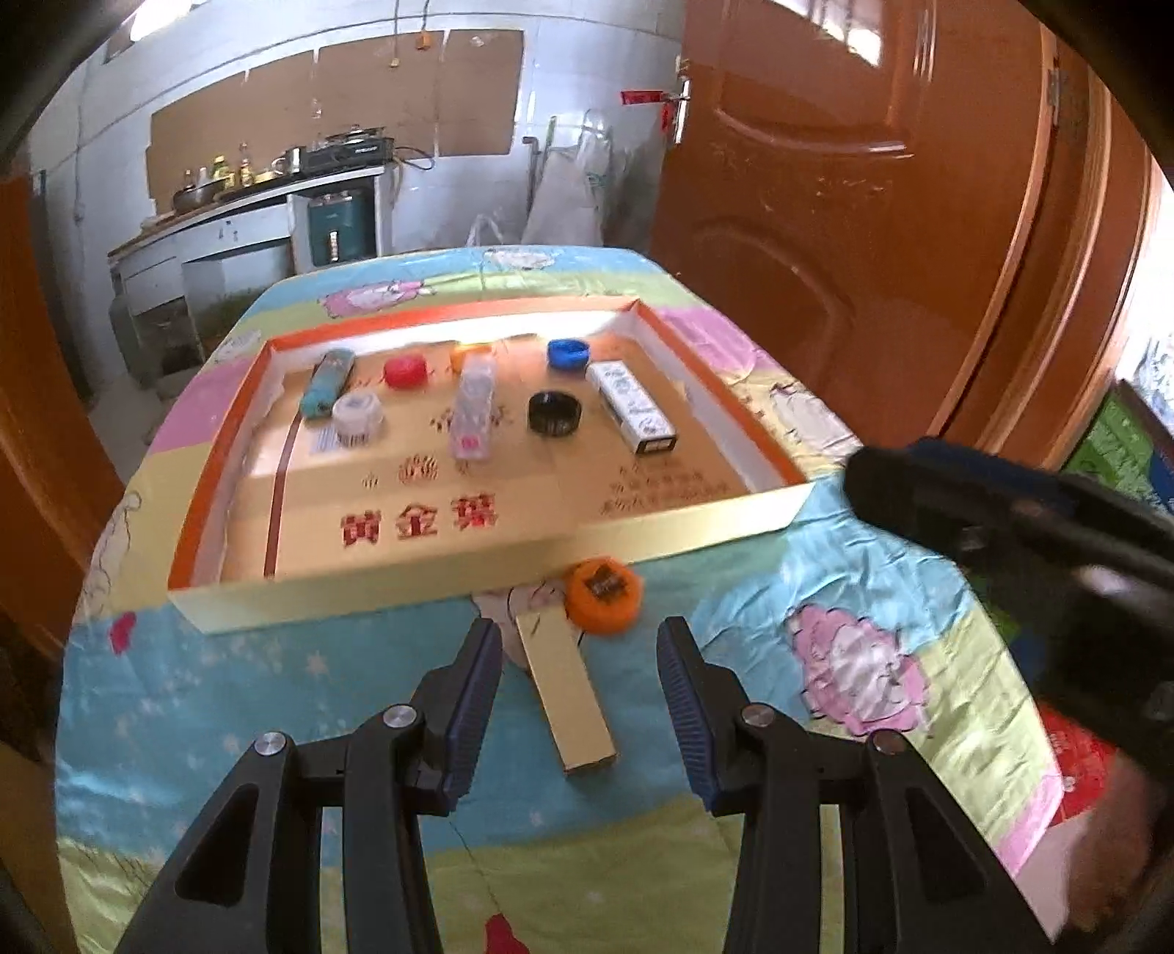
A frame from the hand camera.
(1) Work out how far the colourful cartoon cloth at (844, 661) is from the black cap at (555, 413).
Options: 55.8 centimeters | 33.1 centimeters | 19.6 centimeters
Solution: 19.6 centimeters
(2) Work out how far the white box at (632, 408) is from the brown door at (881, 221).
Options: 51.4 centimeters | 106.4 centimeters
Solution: 51.4 centimeters
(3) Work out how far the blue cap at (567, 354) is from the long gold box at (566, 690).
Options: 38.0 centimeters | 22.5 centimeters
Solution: 22.5 centimeters
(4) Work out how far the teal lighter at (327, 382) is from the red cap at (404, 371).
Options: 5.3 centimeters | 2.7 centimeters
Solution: 5.3 centimeters
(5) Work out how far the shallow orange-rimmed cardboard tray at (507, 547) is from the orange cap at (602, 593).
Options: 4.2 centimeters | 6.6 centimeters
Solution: 4.2 centimeters
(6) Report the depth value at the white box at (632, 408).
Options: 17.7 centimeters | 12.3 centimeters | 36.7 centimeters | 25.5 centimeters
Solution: 25.5 centimeters
